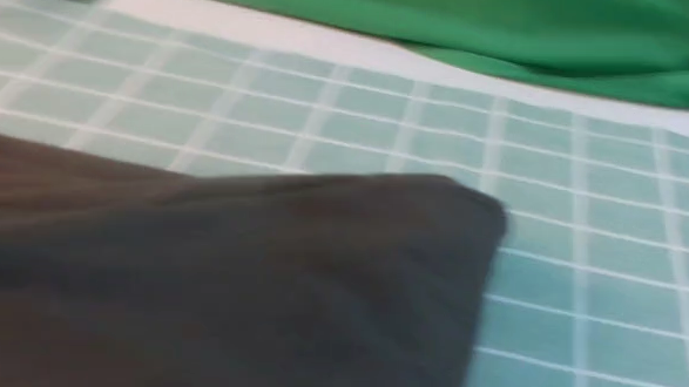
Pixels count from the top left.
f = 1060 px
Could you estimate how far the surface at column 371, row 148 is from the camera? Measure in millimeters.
About 495 mm.

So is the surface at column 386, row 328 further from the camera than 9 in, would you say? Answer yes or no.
Yes.

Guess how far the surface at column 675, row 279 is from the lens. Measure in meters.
About 0.419 m.

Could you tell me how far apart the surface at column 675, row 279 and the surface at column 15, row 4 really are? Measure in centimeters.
About 37.5 cm.

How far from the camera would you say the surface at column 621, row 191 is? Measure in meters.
About 0.482 m.

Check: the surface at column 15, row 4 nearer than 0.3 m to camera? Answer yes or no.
No.

